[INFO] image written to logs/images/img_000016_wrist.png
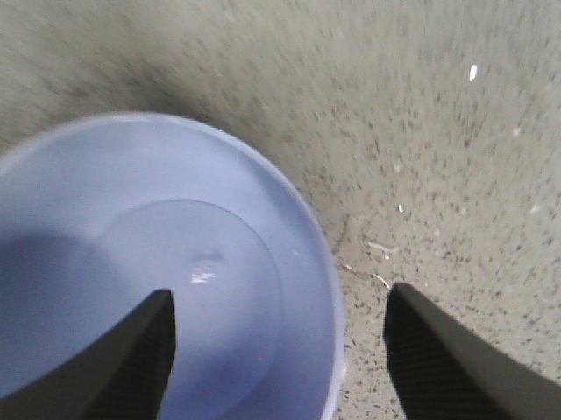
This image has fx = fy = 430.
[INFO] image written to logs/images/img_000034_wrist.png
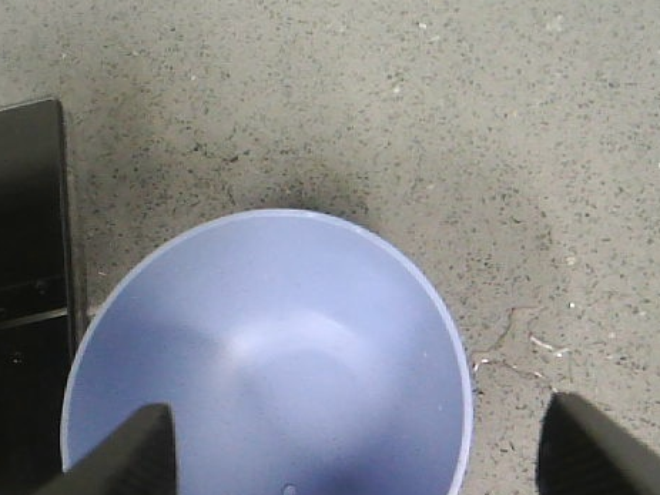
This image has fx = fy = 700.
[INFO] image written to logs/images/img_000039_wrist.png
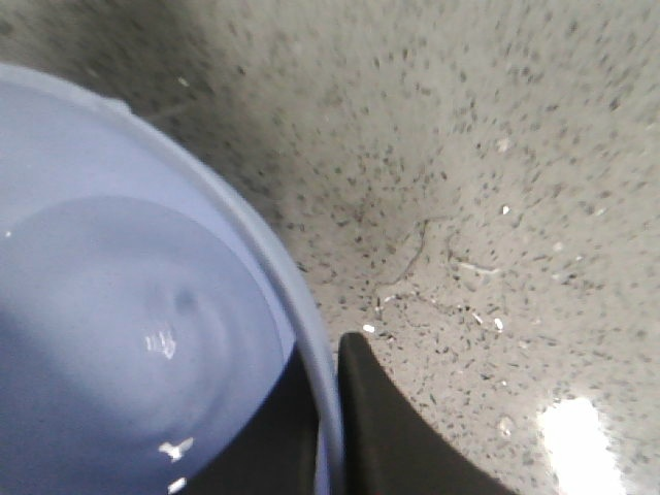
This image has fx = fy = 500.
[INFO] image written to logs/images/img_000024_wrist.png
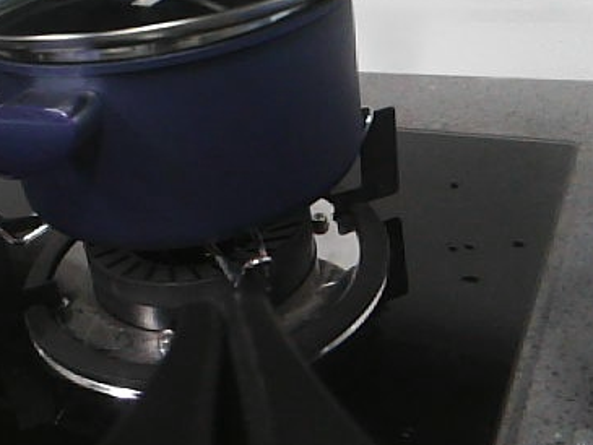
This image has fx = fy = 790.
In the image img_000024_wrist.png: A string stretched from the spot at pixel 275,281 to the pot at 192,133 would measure 9.6 centimeters.
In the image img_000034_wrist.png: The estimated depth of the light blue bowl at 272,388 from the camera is 31.7 centimeters.
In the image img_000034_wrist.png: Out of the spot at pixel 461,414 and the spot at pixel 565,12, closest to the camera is the spot at pixel 461,414.
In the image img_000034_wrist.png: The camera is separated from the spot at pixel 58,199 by 37.3 centimeters.
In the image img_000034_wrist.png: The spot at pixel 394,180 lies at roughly 35.0 centimeters from the camera.
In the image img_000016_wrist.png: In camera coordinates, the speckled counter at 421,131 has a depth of 22.0 centimeters.
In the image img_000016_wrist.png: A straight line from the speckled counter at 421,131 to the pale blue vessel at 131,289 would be 16.4 centimeters long.
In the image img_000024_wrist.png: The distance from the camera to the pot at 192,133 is 27.6 centimeters.
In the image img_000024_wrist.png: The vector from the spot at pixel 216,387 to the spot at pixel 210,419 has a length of 0.7 centimeters.
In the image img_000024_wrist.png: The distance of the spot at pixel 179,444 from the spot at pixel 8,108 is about 19.3 centimeters.
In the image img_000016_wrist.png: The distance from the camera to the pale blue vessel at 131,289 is 20.8 centimeters.
